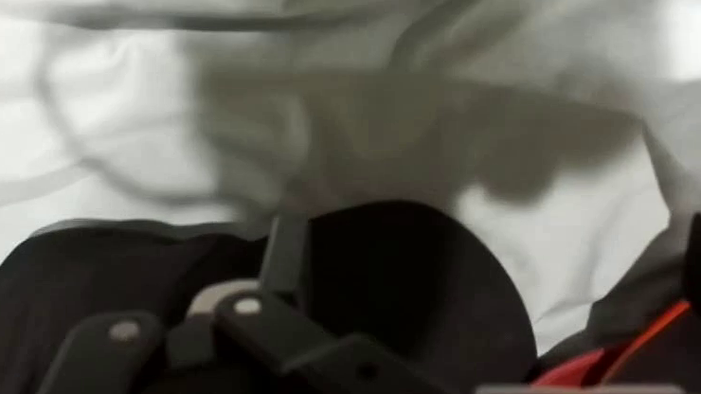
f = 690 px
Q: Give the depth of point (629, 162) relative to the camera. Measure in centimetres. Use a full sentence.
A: The camera is separated from point (629, 162) by 35.9 cm.
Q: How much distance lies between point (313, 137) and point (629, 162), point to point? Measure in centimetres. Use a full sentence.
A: As the crow flies, point (313, 137) to point (629, 162) is 16.5 cm.
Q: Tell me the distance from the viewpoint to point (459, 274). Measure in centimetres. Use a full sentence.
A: The distance between the lens and point (459, 274) is 35.0 cm.
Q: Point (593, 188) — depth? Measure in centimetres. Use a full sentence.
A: Measured from the camera, point (593, 188) is 35.8 cm away.
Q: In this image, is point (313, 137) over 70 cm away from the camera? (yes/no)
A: No
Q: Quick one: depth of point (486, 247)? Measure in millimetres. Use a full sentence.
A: Seen from the camera, point (486, 247) lies at a depth of 356 mm.
